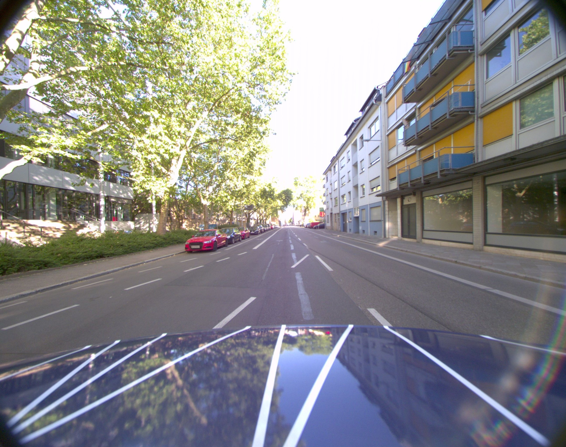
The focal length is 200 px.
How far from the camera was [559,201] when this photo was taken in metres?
12.6

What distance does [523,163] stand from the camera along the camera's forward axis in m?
7.17

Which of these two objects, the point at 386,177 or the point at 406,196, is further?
the point at 386,177

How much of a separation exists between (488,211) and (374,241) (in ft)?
25.6

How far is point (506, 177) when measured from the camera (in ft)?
25.9

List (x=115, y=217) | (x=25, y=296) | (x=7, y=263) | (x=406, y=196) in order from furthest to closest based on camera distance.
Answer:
(x=115, y=217) → (x=406, y=196) → (x=7, y=263) → (x=25, y=296)

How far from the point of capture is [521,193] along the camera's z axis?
499 inches

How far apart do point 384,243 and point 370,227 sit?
6.59 meters

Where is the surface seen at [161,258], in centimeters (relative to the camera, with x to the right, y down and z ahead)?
(-663, 178, 1076)

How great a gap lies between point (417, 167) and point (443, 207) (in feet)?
10.1

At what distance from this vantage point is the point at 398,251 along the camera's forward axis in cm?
1139

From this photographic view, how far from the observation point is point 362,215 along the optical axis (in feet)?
75.8

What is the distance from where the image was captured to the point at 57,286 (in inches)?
239

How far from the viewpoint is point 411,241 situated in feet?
46.1

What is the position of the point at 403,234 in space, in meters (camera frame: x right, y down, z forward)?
(8.99, 0.64, 14.98)

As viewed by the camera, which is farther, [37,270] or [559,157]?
[37,270]

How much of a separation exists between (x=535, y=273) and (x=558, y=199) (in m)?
16.6

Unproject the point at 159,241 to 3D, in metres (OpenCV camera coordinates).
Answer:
(-8.49, 1.08, 13.55)

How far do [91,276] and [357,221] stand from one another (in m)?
25.2

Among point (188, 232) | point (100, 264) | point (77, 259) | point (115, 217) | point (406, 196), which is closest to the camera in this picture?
point (77, 259)

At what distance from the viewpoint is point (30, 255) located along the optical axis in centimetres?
801

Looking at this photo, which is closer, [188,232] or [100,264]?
[100,264]

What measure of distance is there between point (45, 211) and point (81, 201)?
10.7m
